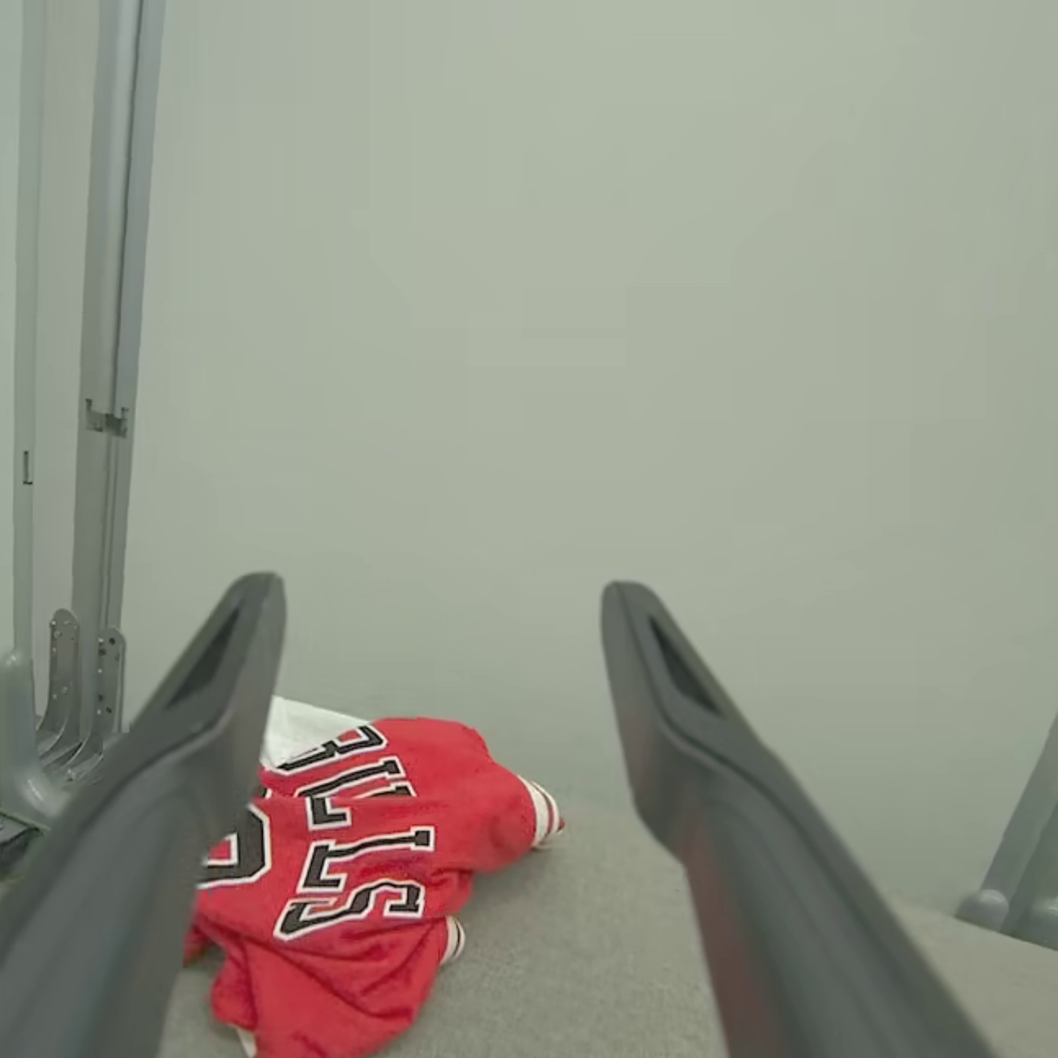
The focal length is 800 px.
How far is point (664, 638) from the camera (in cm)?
9.9
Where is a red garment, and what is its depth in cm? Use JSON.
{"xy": [391, 811], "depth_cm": 36.5}
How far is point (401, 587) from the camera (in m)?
0.707
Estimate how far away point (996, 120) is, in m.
0.529
